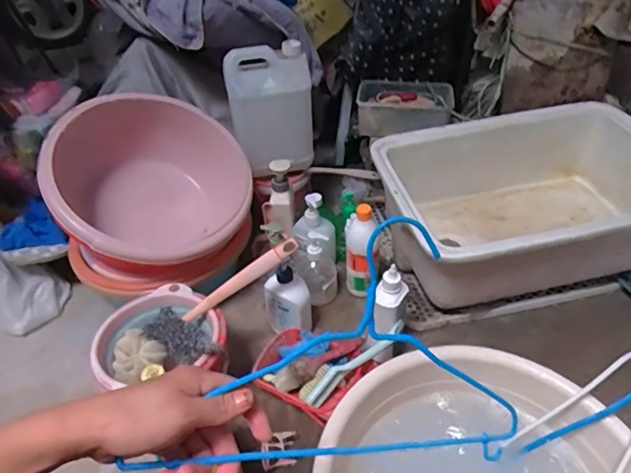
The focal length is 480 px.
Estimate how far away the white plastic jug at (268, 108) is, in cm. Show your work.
Edge pixels: (247, 46), (269, 175)
Actual size ≈ 27.7 cm
Size in pixels = √((269 − 247)² + (175 − 46)²) = 131 px
Distance from the camera = focal length × actual size ÷ size in pixels = 480 × 27.7 ÷ 131 = 101.5 cm
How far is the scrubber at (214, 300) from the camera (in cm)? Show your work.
Edge pixels: (142, 373), (289, 238)
Actual size ≈ 32.3 cm
Size in pixels = √((289 − 142)² + (373 − 238)²) = 200 px
Distance from the camera = focal length × actual size ÷ size in pixels = 480 × 32.3 ÷ 200 = 77.5 cm
